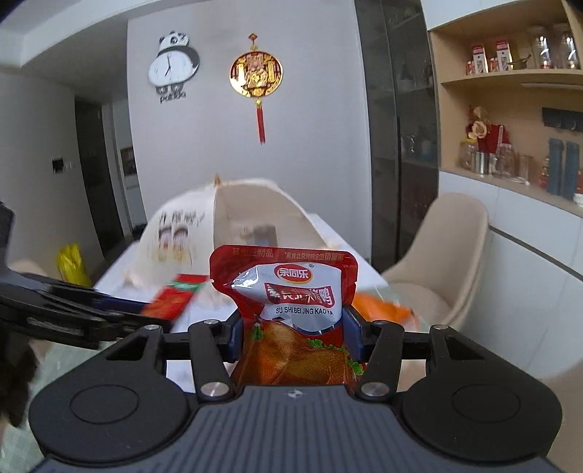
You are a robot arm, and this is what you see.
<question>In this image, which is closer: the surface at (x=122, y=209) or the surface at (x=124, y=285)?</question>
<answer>The surface at (x=124, y=285)</answer>
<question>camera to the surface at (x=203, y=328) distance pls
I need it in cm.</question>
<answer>9 cm</answer>
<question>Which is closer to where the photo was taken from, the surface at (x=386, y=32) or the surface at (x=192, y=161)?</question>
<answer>The surface at (x=386, y=32)</answer>
